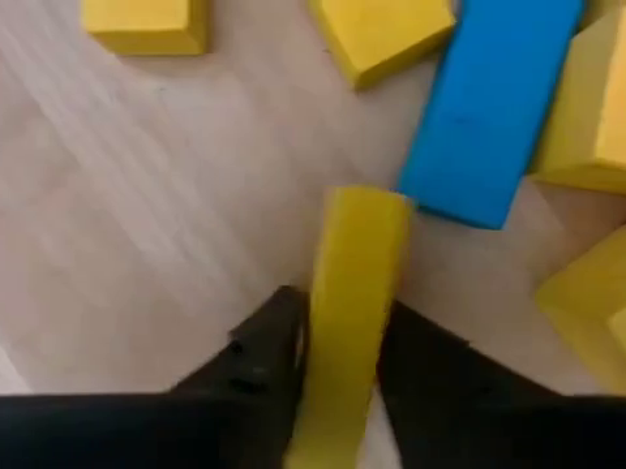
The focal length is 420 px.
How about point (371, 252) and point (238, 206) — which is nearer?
point (371, 252)

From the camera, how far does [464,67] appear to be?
0.091 metres

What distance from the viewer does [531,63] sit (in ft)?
0.296

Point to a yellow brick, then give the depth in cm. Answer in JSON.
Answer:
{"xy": [352, 313], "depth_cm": 8.1}

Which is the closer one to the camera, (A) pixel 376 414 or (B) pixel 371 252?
(B) pixel 371 252

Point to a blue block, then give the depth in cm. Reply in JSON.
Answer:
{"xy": [488, 111], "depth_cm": 9.1}

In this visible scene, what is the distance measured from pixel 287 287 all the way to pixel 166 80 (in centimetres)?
6.1

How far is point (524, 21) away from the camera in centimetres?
9.0

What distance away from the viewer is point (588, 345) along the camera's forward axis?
91mm

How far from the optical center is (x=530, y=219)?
105 mm

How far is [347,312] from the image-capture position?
0.265 ft

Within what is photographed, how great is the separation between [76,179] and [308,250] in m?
0.063

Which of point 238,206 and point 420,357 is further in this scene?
point 238,206

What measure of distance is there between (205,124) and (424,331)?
0.072m

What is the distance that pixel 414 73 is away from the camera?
104 mm

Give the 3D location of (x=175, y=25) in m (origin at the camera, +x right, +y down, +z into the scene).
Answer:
(-0.031, -0.046, 0.093)

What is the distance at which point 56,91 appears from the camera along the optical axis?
10.7 cm

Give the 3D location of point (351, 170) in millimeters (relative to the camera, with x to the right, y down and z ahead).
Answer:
(10, -16, 105)

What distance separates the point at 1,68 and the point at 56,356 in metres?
0.076
